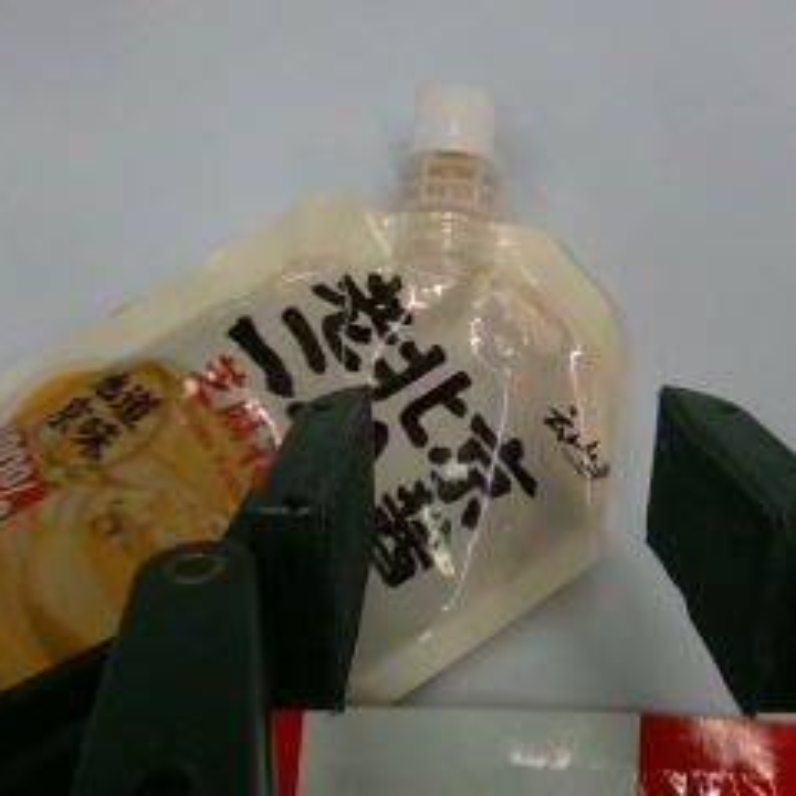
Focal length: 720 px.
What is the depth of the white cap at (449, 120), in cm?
14.8
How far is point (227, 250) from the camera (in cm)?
15.1
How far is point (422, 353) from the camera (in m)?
0.140
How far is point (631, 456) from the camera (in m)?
0.143
